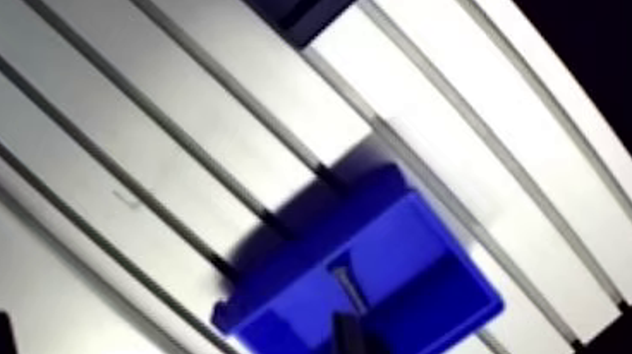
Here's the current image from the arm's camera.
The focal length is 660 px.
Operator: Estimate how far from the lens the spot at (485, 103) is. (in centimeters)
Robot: 43.5 cm
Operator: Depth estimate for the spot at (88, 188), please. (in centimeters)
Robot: 45.0 cm
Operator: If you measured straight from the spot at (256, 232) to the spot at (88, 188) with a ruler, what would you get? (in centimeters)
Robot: 12.5 cm
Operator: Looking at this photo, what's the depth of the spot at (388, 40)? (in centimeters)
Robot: 42.3 cm
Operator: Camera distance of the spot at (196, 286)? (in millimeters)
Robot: 474 mm
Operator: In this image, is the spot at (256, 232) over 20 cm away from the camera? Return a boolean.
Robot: True
